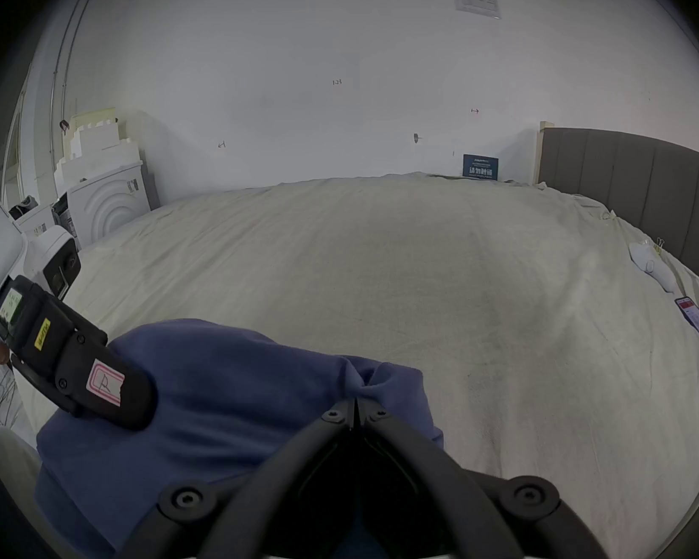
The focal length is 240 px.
estimated 3D distance, point (423, 132) to point (226, 367): 113.1 centimeters.
straight-line distance point (549, 359) to point (249, 368): 21.3 centimeters.
point (423, 132) distance from lens: 91.5 centimeters.
closer one (point (415, 357), point (466, 446)): Point (466, 446).
